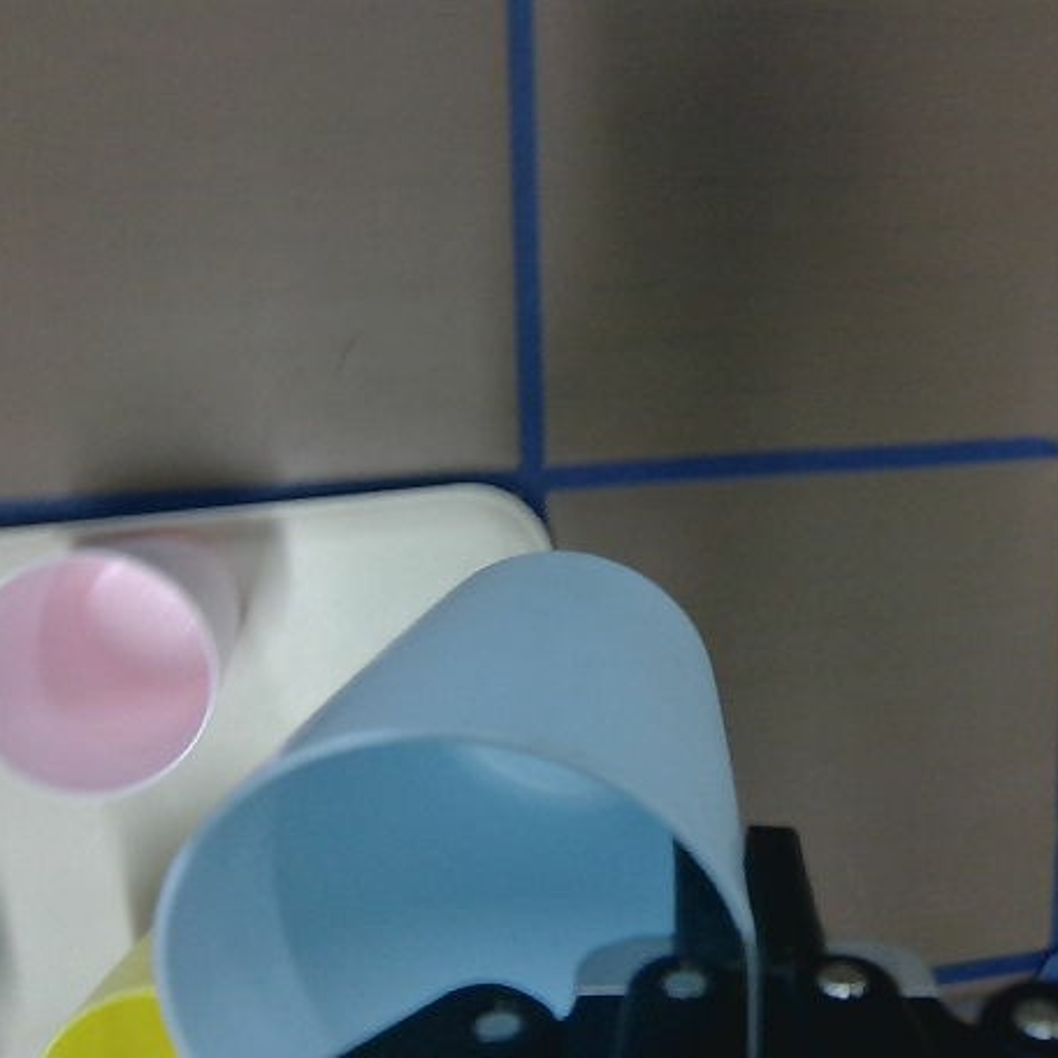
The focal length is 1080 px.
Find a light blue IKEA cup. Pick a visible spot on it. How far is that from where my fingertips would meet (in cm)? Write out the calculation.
Where the fingertips would meet: at (750, 891), depth ≈ 16.0 cm
Light blue IKEA cup: at (472, 820), depth ≈ 18.6 cm
Forward = object depth − fingertip depth = 18.6 − 16.0 = 2.6 cm
Right of the fingertips ≈ -4.6 cm
Down from the fingertips ≈ -0.3 cm
Distance = √(forward² + right² + down²) = √(2.6² + (-4.6)² + (-0.3)²) = 5.3 cm
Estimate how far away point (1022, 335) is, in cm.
44.8
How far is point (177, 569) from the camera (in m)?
0.38
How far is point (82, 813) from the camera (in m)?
0.42
